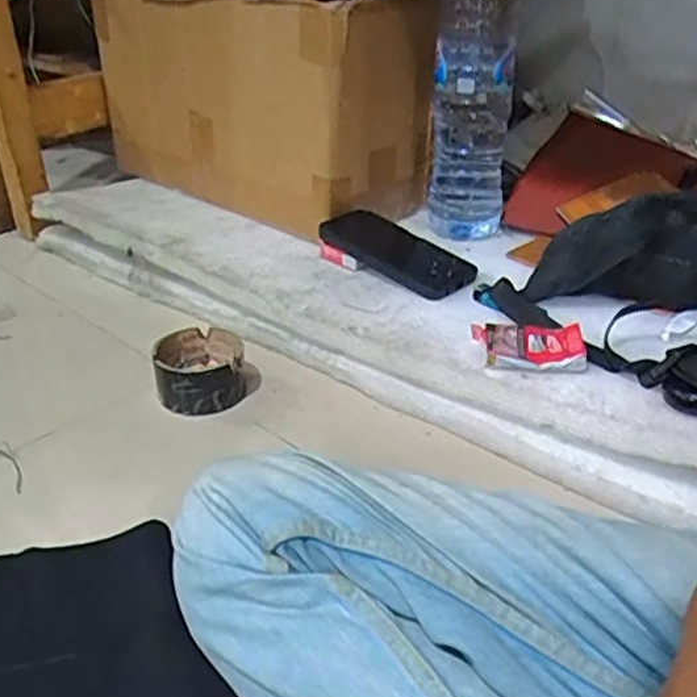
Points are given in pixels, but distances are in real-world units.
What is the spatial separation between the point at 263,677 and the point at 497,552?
14.1 cm

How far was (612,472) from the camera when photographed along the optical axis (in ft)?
1.919

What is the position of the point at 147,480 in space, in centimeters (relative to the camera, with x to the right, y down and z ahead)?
(-16.1, 10.6, 62.2)

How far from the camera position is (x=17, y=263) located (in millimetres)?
948

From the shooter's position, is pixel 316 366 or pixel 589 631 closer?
pixel 589 631

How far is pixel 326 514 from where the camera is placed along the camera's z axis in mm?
426

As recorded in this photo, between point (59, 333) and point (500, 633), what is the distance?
0.581 meters

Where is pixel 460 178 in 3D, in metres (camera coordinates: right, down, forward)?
(0.129, -0.195, 0.881)

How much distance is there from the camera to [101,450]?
2.142 ft

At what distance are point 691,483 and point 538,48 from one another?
0.663 m

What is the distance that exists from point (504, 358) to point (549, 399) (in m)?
0.051

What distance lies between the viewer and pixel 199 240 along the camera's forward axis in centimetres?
85.4

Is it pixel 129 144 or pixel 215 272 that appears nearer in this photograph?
pixel 215 272

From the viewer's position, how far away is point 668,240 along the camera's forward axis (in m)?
0.697

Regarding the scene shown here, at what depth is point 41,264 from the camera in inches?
37.29

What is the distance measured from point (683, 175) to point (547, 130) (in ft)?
0.686

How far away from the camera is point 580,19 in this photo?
973mm

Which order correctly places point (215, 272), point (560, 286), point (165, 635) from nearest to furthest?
point (165, 635), point (560, 286), point (215, 272)

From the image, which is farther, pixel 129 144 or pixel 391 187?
pixel 129 144

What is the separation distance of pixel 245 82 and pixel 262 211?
0.140 meters

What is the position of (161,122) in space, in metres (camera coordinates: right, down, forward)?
(-0.236, -0.284, 0.972)

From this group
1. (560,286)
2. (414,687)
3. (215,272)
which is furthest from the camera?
(215,272)

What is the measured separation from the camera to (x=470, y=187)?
88.6 centimetres
